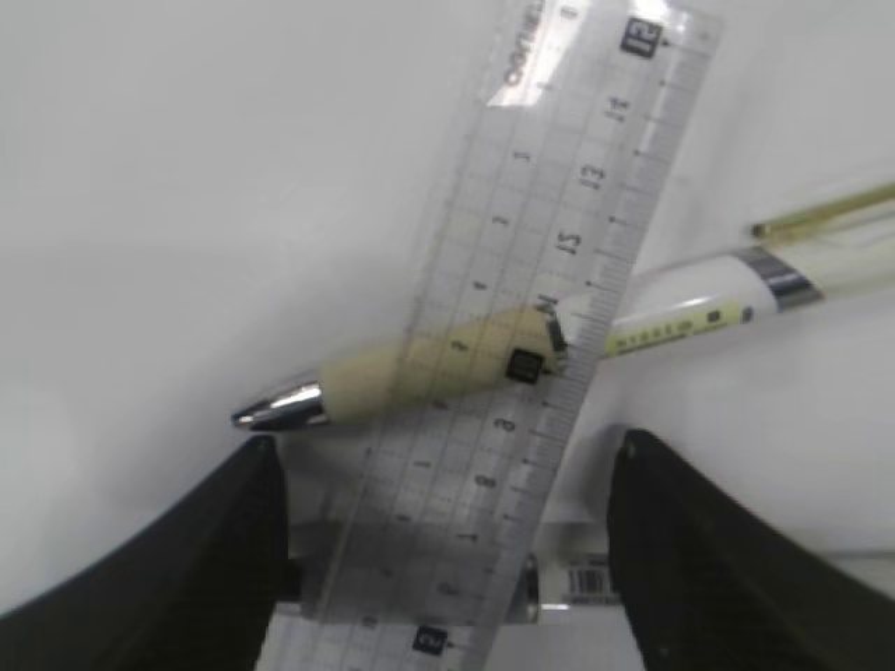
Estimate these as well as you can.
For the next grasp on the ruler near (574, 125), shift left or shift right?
right
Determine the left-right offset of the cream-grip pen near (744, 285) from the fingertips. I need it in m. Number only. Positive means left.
-0.046
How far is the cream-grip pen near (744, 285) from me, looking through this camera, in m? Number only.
0.105
